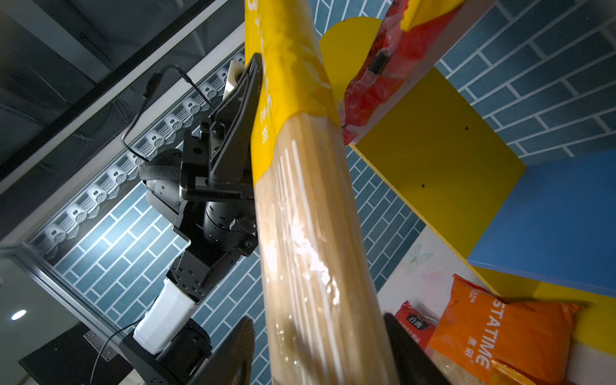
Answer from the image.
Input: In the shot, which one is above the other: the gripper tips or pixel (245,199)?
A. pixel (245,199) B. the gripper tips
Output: A
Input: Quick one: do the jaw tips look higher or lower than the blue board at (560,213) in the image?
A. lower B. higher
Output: A
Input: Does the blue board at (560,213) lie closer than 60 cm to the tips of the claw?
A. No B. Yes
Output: B
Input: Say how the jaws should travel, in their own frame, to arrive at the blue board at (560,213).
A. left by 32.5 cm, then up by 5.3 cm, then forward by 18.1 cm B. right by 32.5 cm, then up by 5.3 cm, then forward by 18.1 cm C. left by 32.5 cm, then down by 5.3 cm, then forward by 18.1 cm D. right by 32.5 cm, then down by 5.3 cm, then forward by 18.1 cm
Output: D
